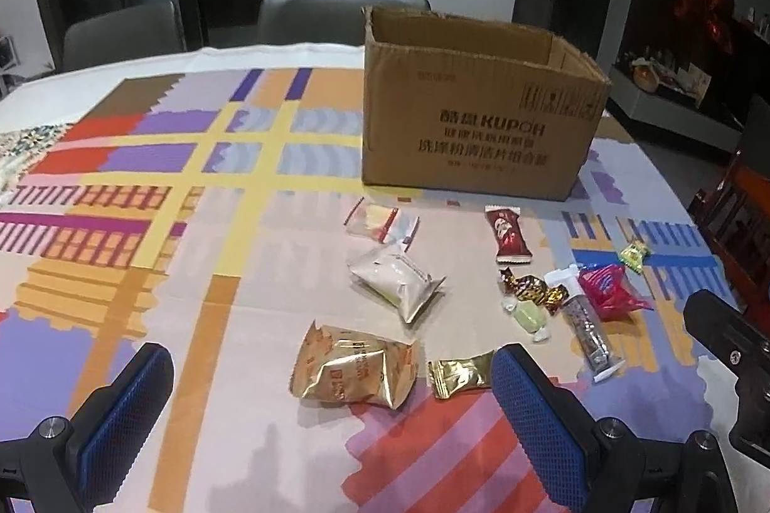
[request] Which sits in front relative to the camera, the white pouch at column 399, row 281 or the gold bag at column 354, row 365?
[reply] That would be the gold bag.
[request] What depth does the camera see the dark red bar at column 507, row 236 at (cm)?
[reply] The camera is 31.4 centimetres from the dark red bar at column 507, row 236.
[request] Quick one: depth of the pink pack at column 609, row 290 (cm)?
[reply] The pink pack at column 609, row 290 sits about 25.1 centimetres away.
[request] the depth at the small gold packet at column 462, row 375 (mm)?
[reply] Around 236 millimetres.
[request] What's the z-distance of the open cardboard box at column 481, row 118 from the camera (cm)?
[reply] That's 31.1 centimetres.
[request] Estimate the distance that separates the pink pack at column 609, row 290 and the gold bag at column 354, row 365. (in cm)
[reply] ~21.6 centimetres
